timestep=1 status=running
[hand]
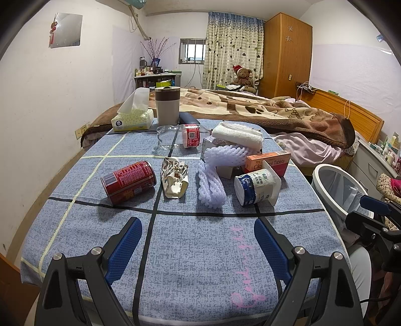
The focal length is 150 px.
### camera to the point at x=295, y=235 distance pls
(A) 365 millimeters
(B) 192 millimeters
(B) 192 millimeters

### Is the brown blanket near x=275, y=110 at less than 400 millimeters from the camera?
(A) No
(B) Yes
(A) No

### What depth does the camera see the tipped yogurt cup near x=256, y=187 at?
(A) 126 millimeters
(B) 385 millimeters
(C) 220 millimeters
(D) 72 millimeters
(C) 220 millimeters

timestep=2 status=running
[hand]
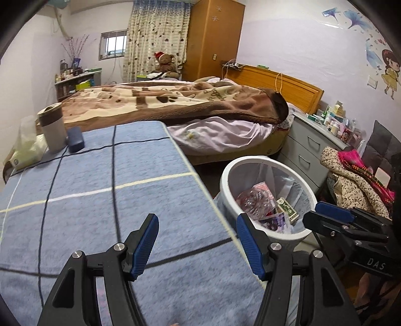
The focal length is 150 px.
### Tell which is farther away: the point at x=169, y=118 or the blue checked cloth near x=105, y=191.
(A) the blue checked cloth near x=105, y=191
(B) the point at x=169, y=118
(B) the point at x=169, y=118

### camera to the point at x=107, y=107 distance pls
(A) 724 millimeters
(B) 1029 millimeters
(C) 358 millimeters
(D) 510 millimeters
(A) 724 millimeters

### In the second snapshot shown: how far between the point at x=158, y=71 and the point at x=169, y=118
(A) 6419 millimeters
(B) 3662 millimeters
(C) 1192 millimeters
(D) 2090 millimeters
(D) 2090 millimeters

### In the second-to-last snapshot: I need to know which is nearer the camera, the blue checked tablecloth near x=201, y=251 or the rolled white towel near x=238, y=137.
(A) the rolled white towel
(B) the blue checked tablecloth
(B) the blue checked tablecloth

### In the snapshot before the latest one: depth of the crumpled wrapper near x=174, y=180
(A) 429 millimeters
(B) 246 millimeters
(B) 246 millimeters

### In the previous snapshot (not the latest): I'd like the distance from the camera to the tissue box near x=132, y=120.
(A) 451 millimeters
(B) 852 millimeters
(A) 451 millimeters

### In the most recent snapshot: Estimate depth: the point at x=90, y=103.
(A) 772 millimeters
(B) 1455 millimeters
(A) 772 millimeters

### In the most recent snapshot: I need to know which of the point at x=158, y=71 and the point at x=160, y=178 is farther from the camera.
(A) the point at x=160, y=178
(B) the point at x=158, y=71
(B) the point at x=158, y=71

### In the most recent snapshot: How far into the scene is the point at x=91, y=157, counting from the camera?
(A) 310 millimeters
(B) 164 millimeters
(A) 310 millimeters

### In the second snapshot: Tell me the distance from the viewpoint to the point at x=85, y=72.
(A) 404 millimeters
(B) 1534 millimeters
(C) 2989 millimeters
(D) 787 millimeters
(B) 1534 millimeters

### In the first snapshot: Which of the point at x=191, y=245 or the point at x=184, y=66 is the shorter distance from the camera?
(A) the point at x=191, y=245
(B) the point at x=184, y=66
(A) the point at x=191, y=245

